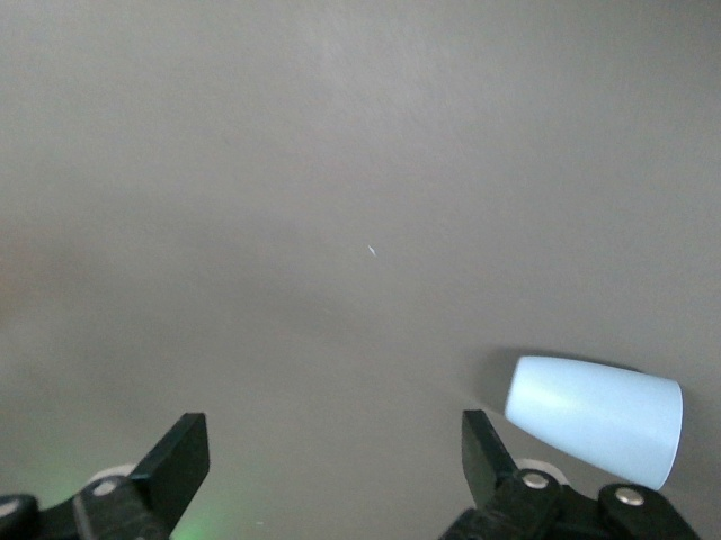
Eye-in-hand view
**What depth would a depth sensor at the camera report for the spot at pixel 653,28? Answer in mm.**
~305 millimeters

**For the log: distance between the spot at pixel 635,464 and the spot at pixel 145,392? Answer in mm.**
~512 millimeters

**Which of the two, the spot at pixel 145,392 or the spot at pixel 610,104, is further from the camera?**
The spot at pixel 145,392

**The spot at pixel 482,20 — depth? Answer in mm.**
~344 millimeters

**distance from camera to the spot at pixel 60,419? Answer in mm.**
~601 millimeters

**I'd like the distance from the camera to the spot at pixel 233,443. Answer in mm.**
~494 millimeters

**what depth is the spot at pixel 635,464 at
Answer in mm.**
~276 millimeters

